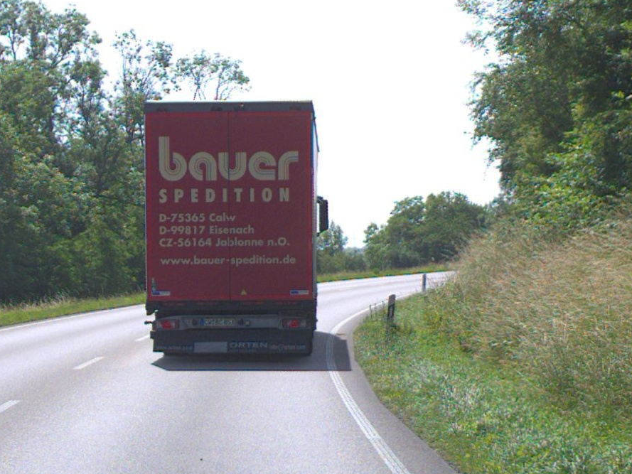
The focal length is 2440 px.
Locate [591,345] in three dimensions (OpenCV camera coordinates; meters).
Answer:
(2.85, 1.12, 25.33)

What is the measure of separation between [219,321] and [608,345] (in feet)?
36.8

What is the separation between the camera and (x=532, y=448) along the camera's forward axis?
59.6 feet

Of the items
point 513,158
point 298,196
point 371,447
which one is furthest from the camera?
point 513,158

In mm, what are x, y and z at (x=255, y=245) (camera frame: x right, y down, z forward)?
(-893, 129, 35896)

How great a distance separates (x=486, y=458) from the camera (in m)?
18.9

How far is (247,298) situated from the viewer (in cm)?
3601

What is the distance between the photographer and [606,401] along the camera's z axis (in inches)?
945

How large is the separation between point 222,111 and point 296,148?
123 centimetres

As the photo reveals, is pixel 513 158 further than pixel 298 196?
Yes

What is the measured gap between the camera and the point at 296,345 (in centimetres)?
3598

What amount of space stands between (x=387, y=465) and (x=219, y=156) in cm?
1790

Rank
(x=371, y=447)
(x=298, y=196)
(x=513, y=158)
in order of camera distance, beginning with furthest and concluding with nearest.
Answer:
(x=513, y=158) > (x=298, y=196) > (x=371, y=447)

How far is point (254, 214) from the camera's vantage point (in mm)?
35905

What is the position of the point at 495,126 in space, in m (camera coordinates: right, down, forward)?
(4.51, -2.76, 61.52)

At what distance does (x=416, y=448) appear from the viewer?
65.1 feet

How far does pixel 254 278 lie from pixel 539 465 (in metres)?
18.7

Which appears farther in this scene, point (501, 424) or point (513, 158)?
point (513, 158)

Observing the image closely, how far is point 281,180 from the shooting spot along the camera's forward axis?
3588 cm

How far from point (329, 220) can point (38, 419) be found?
515 inches

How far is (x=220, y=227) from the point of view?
118 ft

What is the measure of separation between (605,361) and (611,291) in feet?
14.9

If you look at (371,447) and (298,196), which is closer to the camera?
(371,447)
